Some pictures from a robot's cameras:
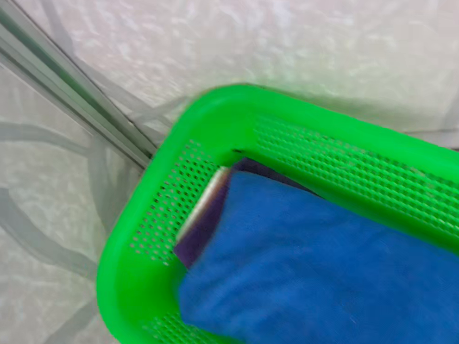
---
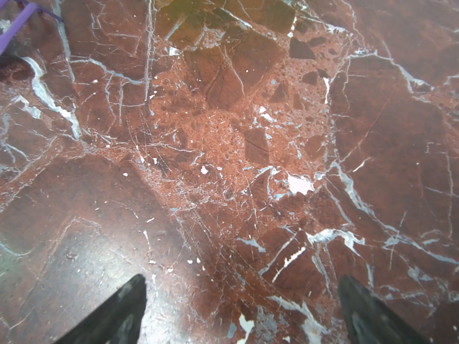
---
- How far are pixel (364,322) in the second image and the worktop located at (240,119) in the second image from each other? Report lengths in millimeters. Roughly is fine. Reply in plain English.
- I get 148 millimeters.
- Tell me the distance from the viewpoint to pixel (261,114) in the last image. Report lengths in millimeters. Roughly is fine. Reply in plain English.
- It's 174 millimeters away.
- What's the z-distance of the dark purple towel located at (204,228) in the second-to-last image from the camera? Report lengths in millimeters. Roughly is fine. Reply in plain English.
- Approximately 347 millimeters.
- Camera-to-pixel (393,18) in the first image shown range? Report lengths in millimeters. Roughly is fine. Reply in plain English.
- About 264 millimeters from the camera.
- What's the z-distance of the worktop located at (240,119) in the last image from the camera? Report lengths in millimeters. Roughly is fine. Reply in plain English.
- Its depth is about 174 millimeters.
